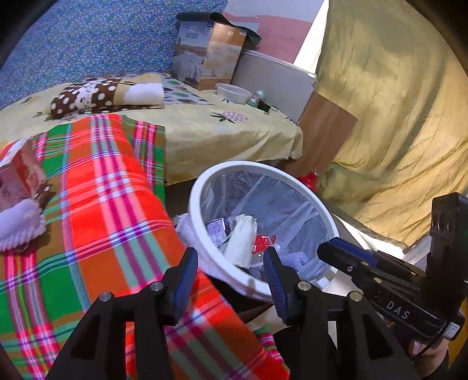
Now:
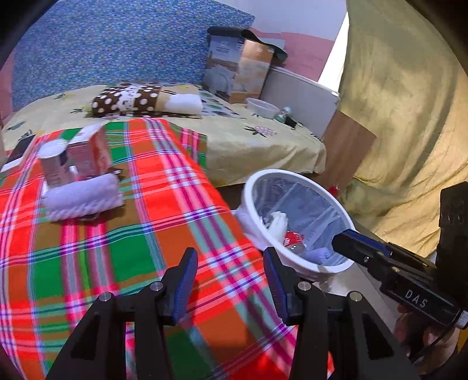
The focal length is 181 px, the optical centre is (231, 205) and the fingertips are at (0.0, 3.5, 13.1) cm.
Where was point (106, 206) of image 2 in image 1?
[29, 236]
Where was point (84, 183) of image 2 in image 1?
[7, 213]
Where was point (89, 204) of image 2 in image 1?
[16, 235]
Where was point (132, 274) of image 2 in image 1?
[61, 313]
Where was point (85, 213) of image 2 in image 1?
[16, 245]
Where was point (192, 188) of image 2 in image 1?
[122, 200]
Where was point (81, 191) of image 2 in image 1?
[5, 222]
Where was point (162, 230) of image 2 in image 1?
[86, 258]
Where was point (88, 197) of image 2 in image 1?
[13, 228]
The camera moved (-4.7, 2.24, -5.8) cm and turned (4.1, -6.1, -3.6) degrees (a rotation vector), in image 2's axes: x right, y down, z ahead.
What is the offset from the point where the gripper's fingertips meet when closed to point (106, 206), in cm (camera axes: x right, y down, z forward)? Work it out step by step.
Same point in image 1: (29, 236)
Lens distortion: too large to triangulate
Depth by eye ≈ 15.7 cm
Right of the camera ≈ -13.2 cm
Down from the camera ≈ 0.2 cm
Offset = (right, down, depth) - fingertips = (-13.2, 0.2, 15.7) - (0.0, 3.5, 13.1) = (-13.2, -3.3, 2.6) cm
Would the fingertips close on that exact spot? no
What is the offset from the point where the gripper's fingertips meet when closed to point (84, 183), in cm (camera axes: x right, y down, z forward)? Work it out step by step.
Same point in image 1: (7, 213)
Lens distortion: too large to triangulate
Depth by eye ≈ 14.3 cm
Right of the camera ≈ -15.6 cm
Down from the camera ≈ -2.3 cm
Offset = (right, down, depth) - fingertips = (-15.6, -2.3, 14.3) - (0.0, 3.5, 13.1) = (-15.6, -5.8, 1.2) cm
Would the fingertips close on that exact spot? no
